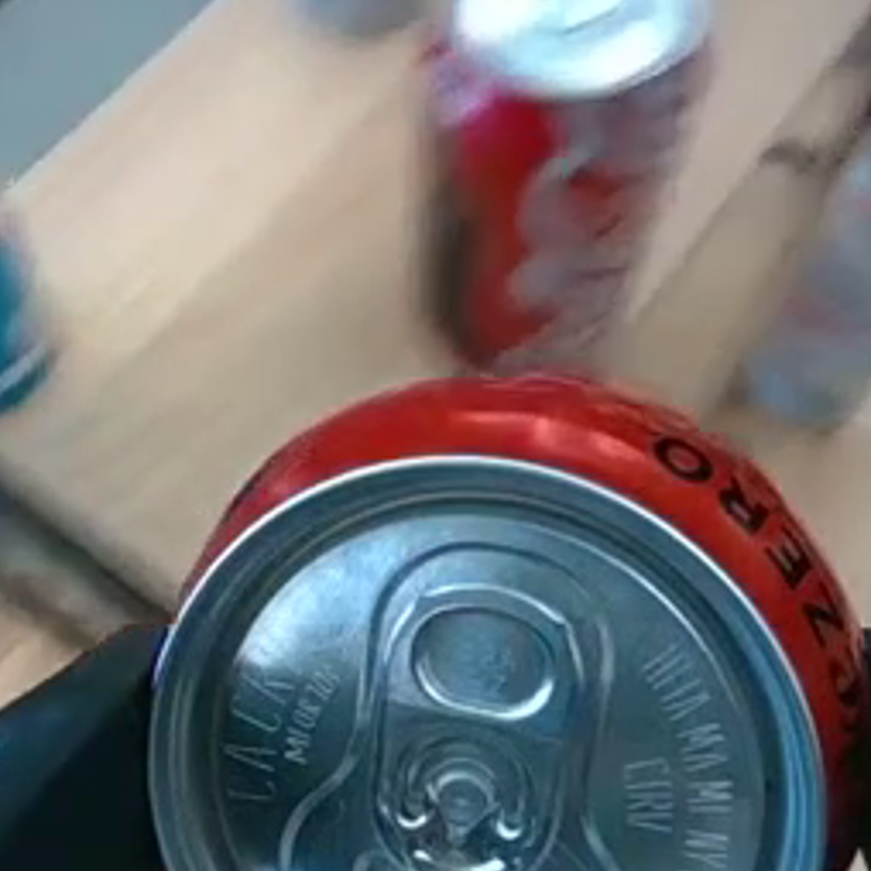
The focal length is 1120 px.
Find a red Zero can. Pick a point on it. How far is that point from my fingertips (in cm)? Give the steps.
Where the fingertips would meet: at (510, 677), depth ≈ 11.0 cm
Red Zero can: at (577, 25), depth ≈ 23.6 cm
Forward = object depth - fingertip depth = 23.6 - 11.0 = 12.6 cm
Right of the fingertips ≈ 2.6 cm
Down from the fingertips ≈ -11.6 cm
Distance = sqrt(forward^2 + right^2 + down^2) = sqrt(12.6^2 + 2.6^2 + (-11.6)^2) = 17.3 cm
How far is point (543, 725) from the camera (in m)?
0.089
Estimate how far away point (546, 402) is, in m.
0.093
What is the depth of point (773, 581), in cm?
8.7
